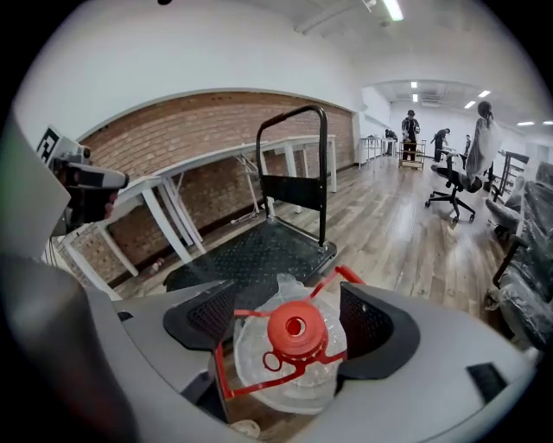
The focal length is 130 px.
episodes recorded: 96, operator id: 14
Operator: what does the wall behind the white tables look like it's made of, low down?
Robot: brick, with white above it
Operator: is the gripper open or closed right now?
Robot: it's open, with its jaws apart on either side of a red and clear item.
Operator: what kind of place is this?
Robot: it's a big indoor room with a wood-look floor, white tables and office chairs.
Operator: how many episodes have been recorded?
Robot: 96 episodes
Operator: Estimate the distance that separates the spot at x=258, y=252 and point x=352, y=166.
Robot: 3.43 m
